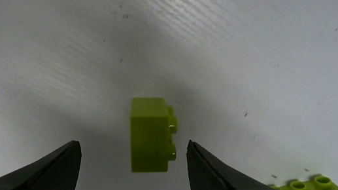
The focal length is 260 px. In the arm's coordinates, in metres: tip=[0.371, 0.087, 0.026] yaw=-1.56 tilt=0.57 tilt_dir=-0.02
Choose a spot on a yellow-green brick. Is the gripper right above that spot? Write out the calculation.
Yellow-green brick: pixel (151, 135)
Where the gripper would land: (133, 147)
Error right in the image ≈ 0.009 m
Error up in the image ≈ 0.016 m
Image right, in the arm's axes = (cos(yaw), sin(yaw)) = (cos(-1.56), sin(-1.56)) = (0.011, -1.000)
Image up, in the arm's axes = (-sin(yaw), cos(yaw)) = (1.000, 0.011)
Move = error right × image right + error up × image up = 0.009 × (0.011, -1.000) + 0.016 × (1.000, 0.011) = (0.016, -0.009) m
Target = tip + move = (0.371, 0.087) + (0.016, -0.009) = (0.387, 0.078) m
Distance to move = √(0.016² + (-0.009)²) = 0.018 m
Lined up (within 0.02 m)? 0.018 < 0.02, so yes
